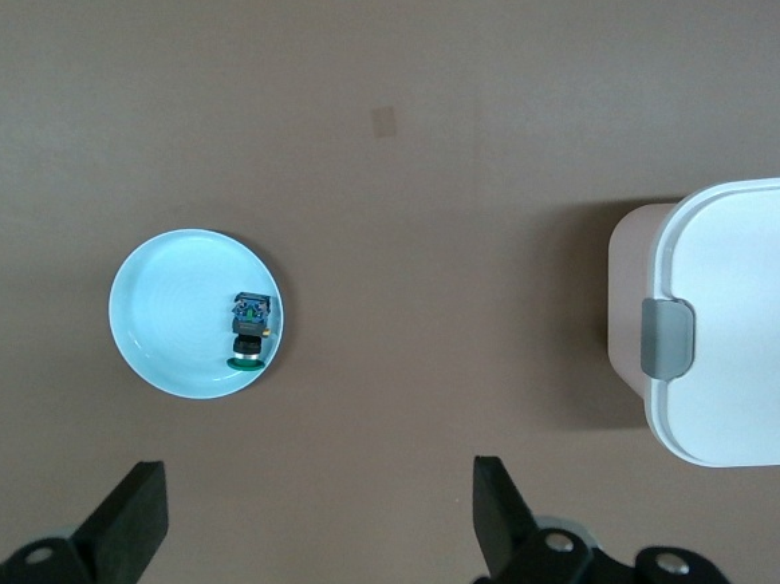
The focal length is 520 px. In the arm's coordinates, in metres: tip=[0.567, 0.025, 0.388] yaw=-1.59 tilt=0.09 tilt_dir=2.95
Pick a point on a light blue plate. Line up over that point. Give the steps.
Light blue plate: pixel (177, 285)
Spot straight below the gripper: (351, 263)
Gap right in the image ≈ -0.187 m
Gap up in the image ≈ -0.022 m
Image right, in the arm's axes = (cos(yaw), sin(yaw)) = (cos(-1.59), sin(-1.59)) = (-0.019, -1.000)
Image up, in the arm's axes = (-sin(yaw), cos(yaw)) = (1.000, -0.019)
Move = gap right × image right + gap up × image up = -0.187 × (-0.019, -1.000) + (-0.022) × (1.000, -0.019) = (-0.018, 0.187) m
Goal = tip + move = (0.567, 0.025) + (-0.018, 0.187) = (0.549, 0.212) m
Distance to move = √((-0.018)² + 0.187²) = 0.188 m
Lined up to begin with (within 0.02 m)? 0.188 ≥ 0.02, so no
